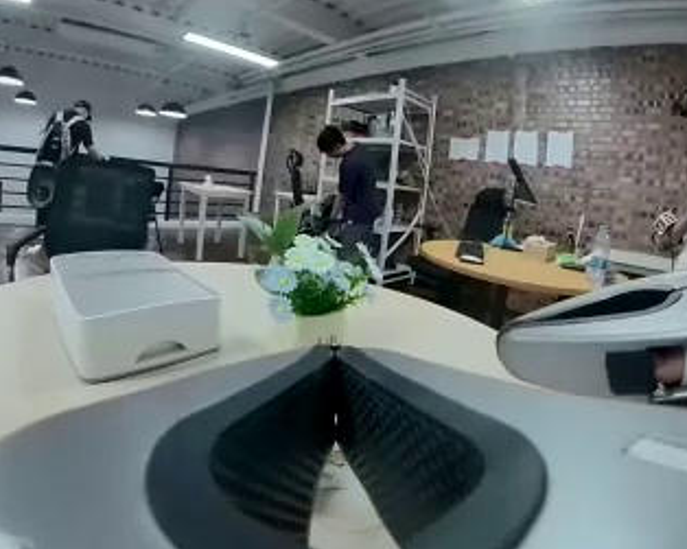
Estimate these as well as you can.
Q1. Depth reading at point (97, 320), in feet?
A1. ~1.0 feet

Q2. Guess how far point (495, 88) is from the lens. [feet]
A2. ~8.1 feet

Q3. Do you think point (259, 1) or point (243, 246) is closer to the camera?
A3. Point (259, 1)

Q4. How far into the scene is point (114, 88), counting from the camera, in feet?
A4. ~13.2 feet

